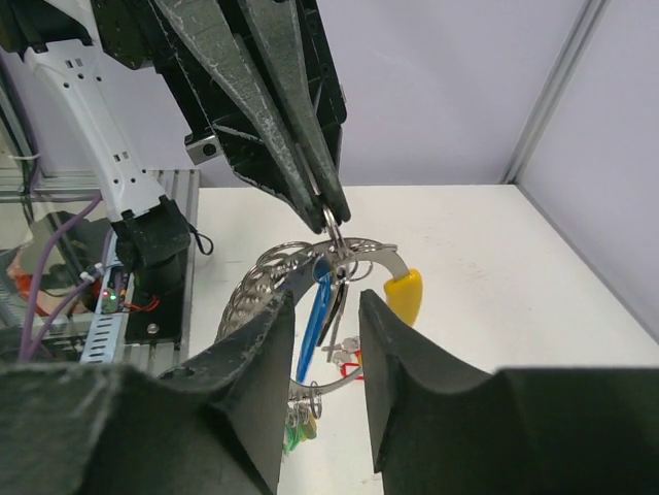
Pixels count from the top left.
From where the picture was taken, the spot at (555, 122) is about 83.2 cm away.
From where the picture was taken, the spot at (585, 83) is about 75.6 cm away.
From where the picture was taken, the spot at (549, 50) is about 77.6 cm away.
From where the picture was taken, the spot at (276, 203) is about 76.2 cm away.
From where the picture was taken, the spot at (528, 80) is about 81.6 cm away.
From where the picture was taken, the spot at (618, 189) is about 70.0 cm away.
